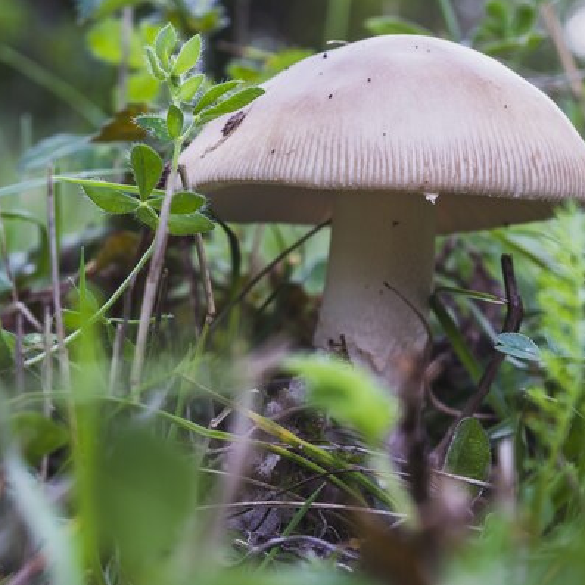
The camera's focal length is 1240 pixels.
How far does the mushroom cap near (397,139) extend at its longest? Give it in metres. 0.084 m
